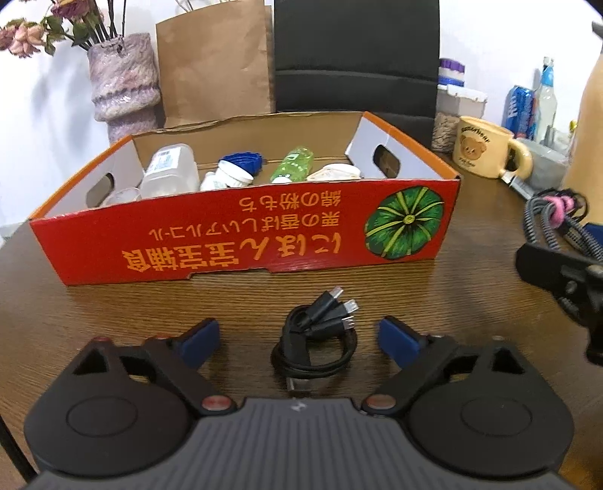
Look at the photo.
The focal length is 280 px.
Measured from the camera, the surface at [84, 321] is 15.9 cm away.
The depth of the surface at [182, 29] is 33.9 cm.
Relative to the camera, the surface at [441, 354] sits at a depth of 8.0 cm.
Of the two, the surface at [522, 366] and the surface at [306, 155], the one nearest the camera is the surface at [522, 366].
